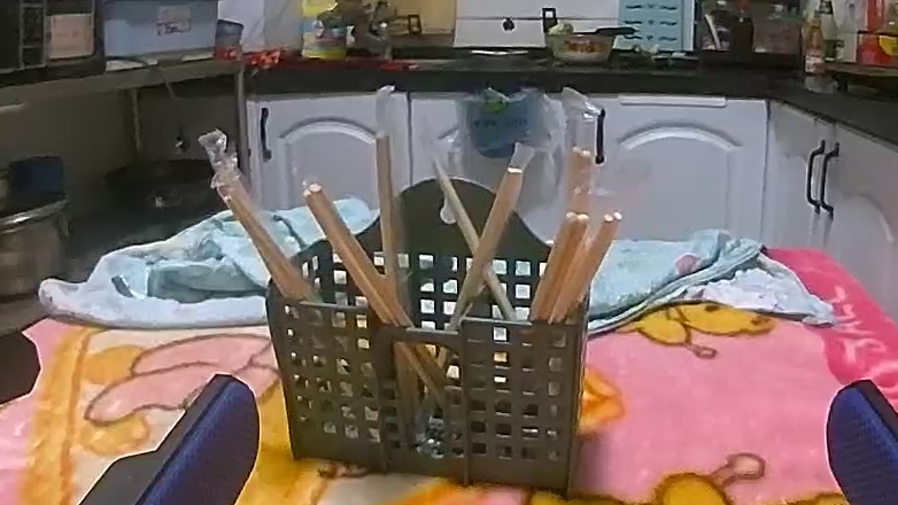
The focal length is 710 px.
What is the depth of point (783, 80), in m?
1.506
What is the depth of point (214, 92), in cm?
162.4
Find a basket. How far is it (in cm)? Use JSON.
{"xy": [506, 414], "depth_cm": 36.6}
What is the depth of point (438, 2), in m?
2.080
